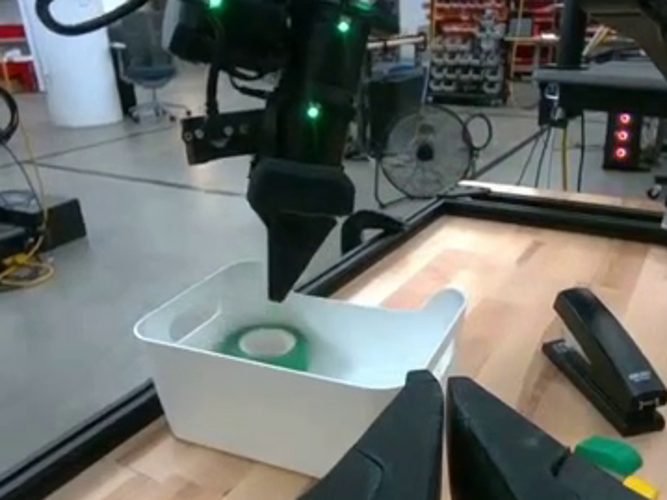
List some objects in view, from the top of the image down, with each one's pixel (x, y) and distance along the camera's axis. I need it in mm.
- green tape roll: [285, 346]; 464 mm
- black stapler: [597, 354]; 431 mm
- white plastic bin: [363, 357]; 469 mm

